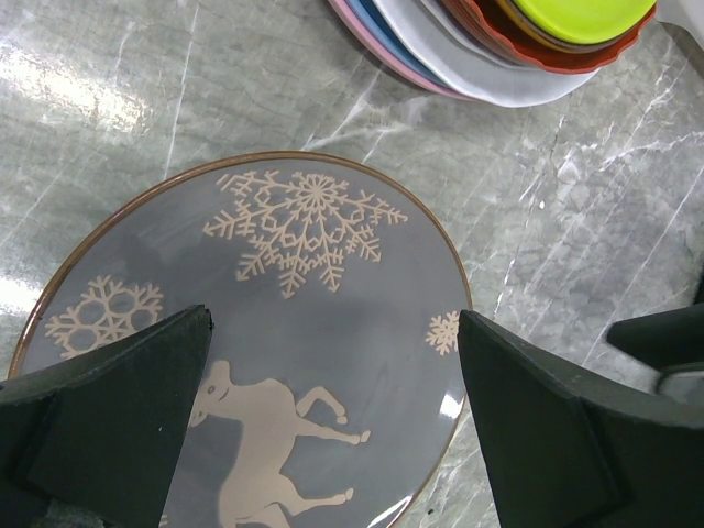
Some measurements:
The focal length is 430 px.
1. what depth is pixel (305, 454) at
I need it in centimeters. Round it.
22cm
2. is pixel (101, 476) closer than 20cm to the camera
yes
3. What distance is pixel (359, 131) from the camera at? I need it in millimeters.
213mm
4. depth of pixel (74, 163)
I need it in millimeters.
158mm
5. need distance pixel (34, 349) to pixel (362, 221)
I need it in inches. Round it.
5in
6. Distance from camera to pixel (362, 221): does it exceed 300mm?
no
